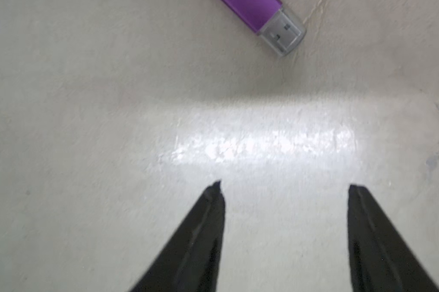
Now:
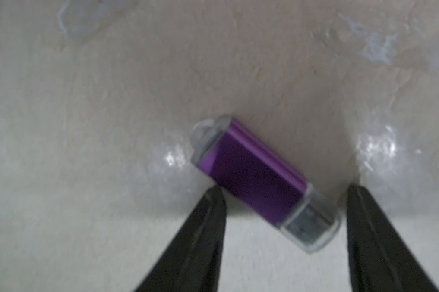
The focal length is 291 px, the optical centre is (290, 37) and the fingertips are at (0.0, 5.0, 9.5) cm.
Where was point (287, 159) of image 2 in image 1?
out of view
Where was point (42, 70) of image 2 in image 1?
out of view
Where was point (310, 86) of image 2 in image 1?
out of view
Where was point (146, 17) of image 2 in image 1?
out of view
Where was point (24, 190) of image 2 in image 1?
[61, 8]
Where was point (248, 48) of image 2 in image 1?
out of view
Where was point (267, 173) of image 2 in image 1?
out of view
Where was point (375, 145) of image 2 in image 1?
out of view
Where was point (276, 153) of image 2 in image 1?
out of view
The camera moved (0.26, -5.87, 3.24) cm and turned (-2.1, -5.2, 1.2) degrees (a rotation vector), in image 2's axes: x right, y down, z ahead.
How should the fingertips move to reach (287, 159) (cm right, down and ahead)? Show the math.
Match in image 1: out of view, so can't triangulate
Estimated depth ≈ 8.7 cm
Right of the camera ≈ -0.1 cm
Down from the camera ≈ 3.4 cm
Offset = (right, down, depth) − fingertips = (-0.1, 3.4, 8.7) − (0.0, 5.0, 9.5) = (-0.1, -1.6, -0.8) cm
Would the fingertips close on that exact spot? no
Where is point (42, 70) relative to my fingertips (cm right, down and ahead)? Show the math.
Match in image 1: out of view, so can't triangulate
Estimated depth ≈ 8.3 cm
Right of the camera = (x − centre x) × depth ÷ focal length = (42 − 290) × 8.3 ÷ 291 = -7.1 cm
Down from the camera = (y − centre y) × depth ÷ focal length = (70 − 37) × 8.3 ÷ 291 = 0.9 cm
Offset = (right, down, depth) − fingertips = (-7.1, 0.9, 8.3) − (0.0, 5.0, 9.5) = (-7.1, -4.1, -1.2) cm
Would the fingertips close on that exact spot? no
